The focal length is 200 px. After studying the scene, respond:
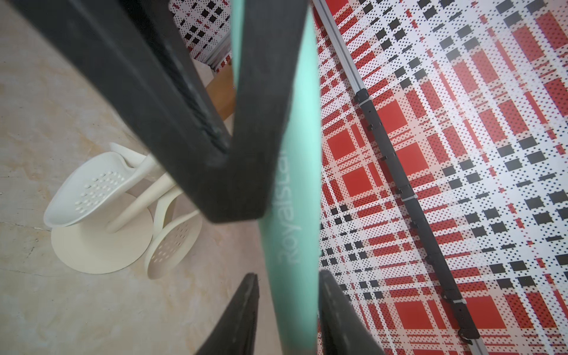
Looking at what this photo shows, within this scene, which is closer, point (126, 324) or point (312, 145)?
point (312, 145)

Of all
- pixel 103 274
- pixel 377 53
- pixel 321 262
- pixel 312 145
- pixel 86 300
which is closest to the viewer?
pixel 312 145

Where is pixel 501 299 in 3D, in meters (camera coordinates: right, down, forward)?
(0.475, 0.257, 0.438)

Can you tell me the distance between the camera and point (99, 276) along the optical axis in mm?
330

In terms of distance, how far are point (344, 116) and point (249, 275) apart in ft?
1.890

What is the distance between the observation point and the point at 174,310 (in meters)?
0.396

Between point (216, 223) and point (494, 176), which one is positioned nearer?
point (216, 223)

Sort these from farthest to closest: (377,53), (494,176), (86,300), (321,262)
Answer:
(321,262) → (377,53) → (494,176) → (86,300)

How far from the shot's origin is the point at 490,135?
1.410 feet

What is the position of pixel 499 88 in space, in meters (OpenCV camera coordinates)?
(0.450, -0.171, 0.418)

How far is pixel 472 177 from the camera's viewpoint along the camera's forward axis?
1.478 ft

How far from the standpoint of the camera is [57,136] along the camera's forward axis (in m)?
0.354

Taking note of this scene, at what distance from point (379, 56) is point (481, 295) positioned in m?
0.592

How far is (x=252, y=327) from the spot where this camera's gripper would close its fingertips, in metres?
0.021

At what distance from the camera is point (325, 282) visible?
3.28 inches

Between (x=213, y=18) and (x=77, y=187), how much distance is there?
655 millimetres

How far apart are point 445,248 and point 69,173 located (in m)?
0.801

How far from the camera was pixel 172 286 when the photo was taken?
0.410 metres

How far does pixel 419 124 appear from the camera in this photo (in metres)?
0.494

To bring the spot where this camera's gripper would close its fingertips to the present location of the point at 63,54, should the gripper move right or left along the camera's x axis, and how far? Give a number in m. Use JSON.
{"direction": "left", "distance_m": 0.041}

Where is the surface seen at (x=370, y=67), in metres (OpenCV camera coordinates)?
(0.231, -0.273, 0.542)

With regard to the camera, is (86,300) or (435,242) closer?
(86,300)

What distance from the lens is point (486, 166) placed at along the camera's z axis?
437mm

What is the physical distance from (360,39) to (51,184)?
729 mm

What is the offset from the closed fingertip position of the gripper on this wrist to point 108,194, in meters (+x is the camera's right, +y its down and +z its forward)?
(-0.234, -0.026, 0.165)

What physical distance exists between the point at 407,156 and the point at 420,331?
43.2 cm

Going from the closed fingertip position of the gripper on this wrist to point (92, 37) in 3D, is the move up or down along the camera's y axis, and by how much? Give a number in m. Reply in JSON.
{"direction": "up", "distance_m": 0.073}
